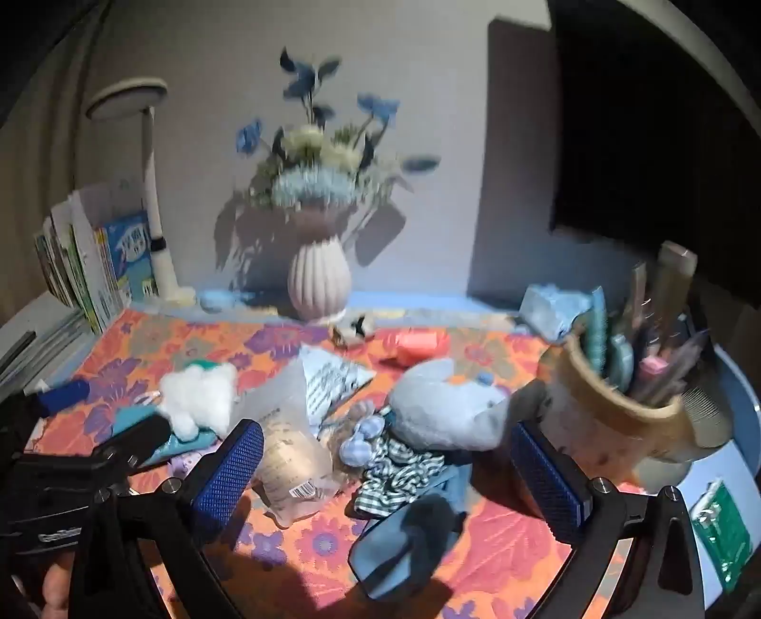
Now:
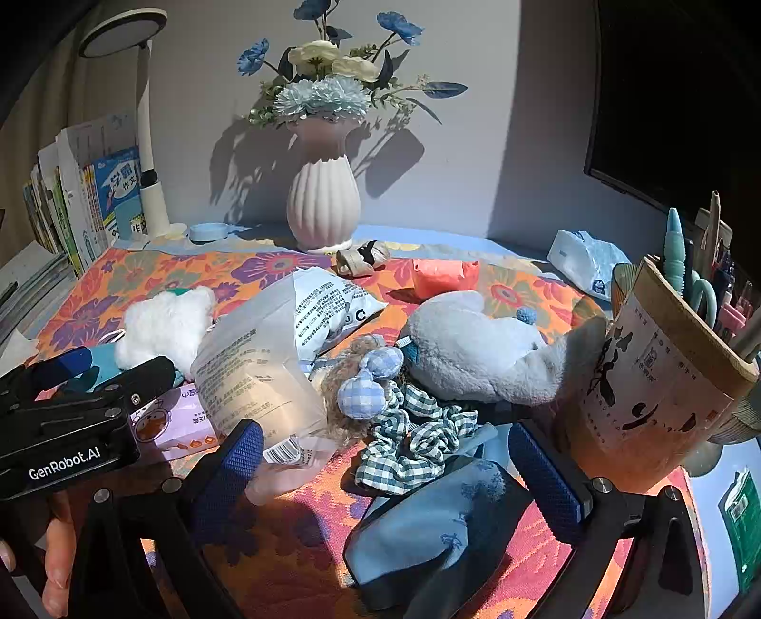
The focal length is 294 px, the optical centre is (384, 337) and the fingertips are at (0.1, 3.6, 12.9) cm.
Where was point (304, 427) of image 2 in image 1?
[317, 474]
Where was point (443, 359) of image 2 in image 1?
[413, 422]
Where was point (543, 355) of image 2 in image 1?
[490, 414]
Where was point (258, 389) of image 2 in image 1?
[285, 449]
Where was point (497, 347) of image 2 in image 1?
[454, 410]
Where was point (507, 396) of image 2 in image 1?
[462, 446]
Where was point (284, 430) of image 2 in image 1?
[303, 476]
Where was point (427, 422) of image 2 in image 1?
[404, 466]
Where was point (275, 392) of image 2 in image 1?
[296, 451]
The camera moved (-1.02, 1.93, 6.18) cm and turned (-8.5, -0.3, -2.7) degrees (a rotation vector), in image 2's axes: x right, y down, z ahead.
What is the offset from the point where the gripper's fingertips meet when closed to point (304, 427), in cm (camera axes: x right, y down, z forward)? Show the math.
Match in image 1: (317, 474)
Lens distortion: too large to triangulate
Depth by eye ≈ 11.8 cm
Right of the camera ≈ -3.4 cm
Down from the camera ≈ 3.8 cm
From the fingertips = (right, down, depth) - fingertips = (-3.4, 3.8, 11.8) - (0.1, 3.6, 12.9) = (-3.5, 0.2, -1.1) cm
Between the fingers? maybe
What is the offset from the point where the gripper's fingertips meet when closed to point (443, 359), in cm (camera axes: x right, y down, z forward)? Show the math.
Match in image 1: (413, 422)
Lens distortion: small
Without the rotation = (413, 422) rotated by (8.5, 0.3, 2.7) degrees = (411, 378)
Parallax in x = 411 - 443 = -32 px
Pixels from centre = 411 - 384 = 27 px
Depth = (focal length · move right - pixels from centre · move ahead) / parallax = (294 · (-1.02) - 27 · 6.18) / (-32) = (-299.88 - 166.86) / (-32) = -466.74 / (-32) = 14.6 cm
Right of the camera = (x - centre x) · depth / focal length = (443 - 384) · 14.6 / 294 = 2.9 cm
Down from the camera = (y - centre y) · depth / focal length = (359 - 337) · 14.6 / 294 = 1.1 cm
From the fingertips = (right, down, depth) - fingertips = (2.9, 1.1, 14.6) - (0.1, 3.6, 12.9) = (2.8, -2.5, 1.7) cm
Between the fingers? no
